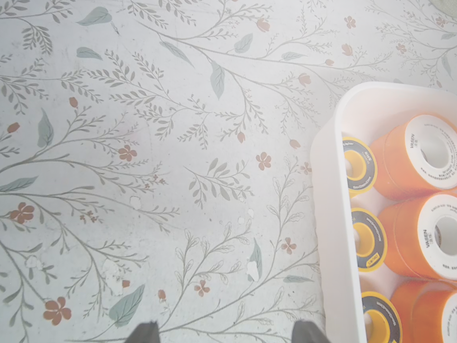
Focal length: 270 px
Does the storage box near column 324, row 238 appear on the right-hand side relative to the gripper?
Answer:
yes
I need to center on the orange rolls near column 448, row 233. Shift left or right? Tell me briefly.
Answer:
My answer: right.
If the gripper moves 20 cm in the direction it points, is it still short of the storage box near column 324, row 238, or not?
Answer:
no
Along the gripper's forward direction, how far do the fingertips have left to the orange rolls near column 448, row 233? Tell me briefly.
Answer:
Close to 13.6 cm.
